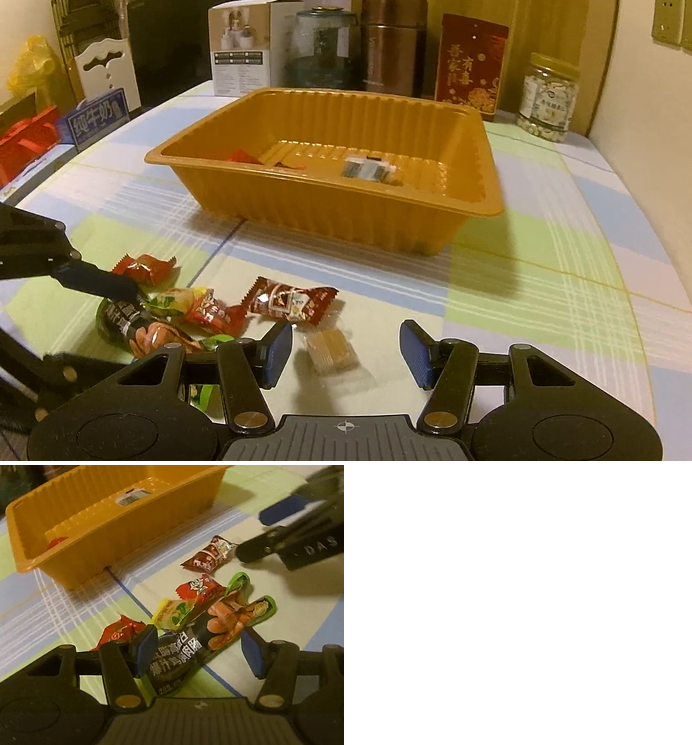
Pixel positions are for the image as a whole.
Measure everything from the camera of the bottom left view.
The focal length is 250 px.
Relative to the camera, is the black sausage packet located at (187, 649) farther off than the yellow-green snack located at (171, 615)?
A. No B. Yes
A
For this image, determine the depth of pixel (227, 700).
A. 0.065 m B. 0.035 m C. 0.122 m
A
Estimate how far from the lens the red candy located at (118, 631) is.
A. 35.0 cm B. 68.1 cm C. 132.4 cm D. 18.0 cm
D
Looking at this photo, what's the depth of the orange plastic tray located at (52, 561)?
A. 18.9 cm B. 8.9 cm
A
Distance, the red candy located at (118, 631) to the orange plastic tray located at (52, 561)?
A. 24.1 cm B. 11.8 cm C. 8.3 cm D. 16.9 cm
C
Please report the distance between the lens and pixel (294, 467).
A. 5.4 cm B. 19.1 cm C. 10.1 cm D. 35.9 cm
D
